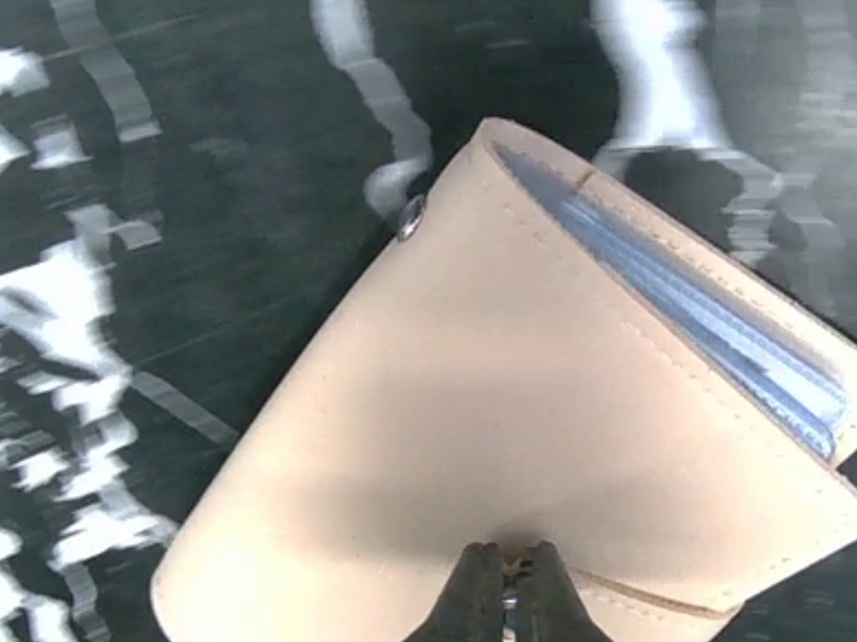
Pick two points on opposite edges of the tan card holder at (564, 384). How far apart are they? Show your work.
True size ≈ 7.7 cm
Edges: (305, 351), (712, 636)
Size in the image = √((712 - 305)² + (636 - 351)²) = 497 px
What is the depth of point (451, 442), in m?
0.15
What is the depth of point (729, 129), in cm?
12.5
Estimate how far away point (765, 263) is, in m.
0.14
